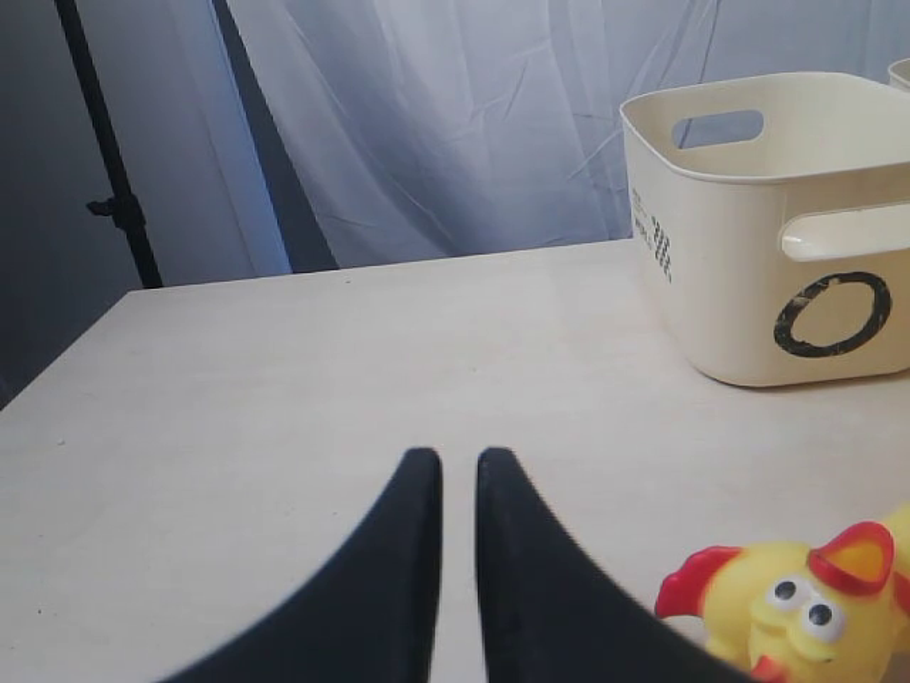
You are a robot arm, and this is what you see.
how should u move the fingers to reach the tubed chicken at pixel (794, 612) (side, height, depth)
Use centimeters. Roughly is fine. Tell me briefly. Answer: Looks like 11 cm right, 10 cm down and 8 cm forward.
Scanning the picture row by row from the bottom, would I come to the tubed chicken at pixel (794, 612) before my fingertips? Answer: Yes.
